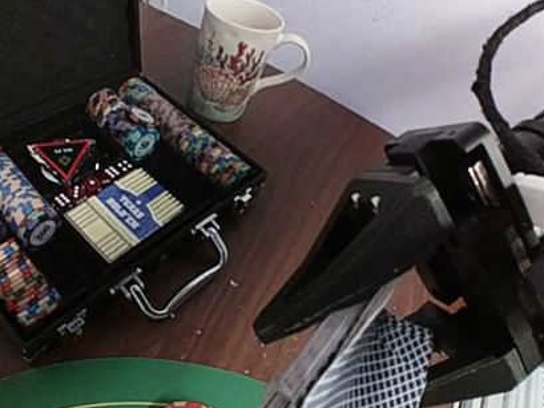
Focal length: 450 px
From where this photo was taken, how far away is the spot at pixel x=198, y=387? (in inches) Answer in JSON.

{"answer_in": 12.7}

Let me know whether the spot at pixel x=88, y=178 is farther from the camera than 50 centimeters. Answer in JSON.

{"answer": false}

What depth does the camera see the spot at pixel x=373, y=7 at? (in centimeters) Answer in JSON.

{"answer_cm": 63.3}

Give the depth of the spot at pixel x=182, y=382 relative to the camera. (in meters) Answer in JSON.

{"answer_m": 0.321}

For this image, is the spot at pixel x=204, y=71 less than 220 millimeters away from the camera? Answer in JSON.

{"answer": false}

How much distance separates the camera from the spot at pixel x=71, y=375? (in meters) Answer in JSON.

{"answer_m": 0.294}

